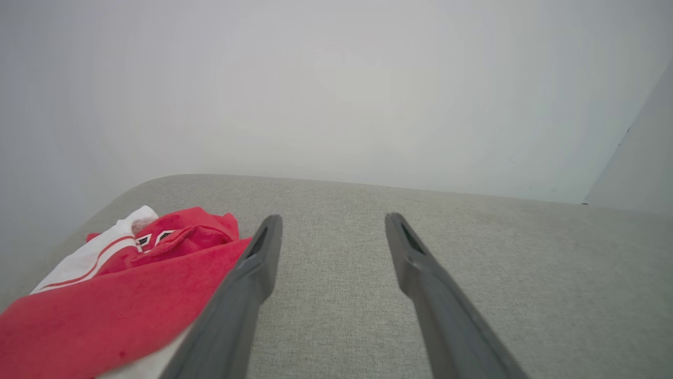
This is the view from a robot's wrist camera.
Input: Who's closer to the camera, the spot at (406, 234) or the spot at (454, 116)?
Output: The spot at (406, 234)
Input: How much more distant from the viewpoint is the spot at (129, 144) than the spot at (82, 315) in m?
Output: 0.429 metres
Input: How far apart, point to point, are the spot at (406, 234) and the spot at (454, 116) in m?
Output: 0.558 metres
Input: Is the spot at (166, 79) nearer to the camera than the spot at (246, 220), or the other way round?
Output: The spot at (246, 220)
